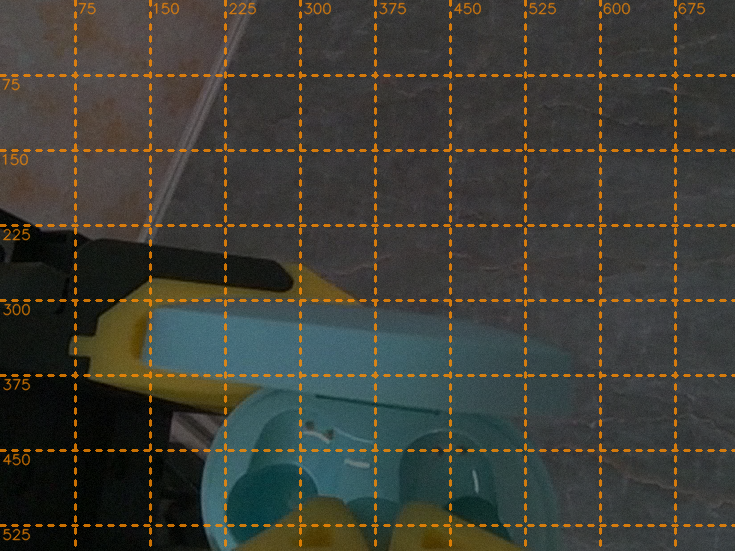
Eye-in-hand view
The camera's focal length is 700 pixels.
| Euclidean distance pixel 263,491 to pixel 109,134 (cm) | 60 |
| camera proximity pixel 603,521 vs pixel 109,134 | pixel 603,521 |
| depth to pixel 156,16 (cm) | 64 |
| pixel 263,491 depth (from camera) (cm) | 12 |
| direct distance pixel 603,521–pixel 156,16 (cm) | 56 |
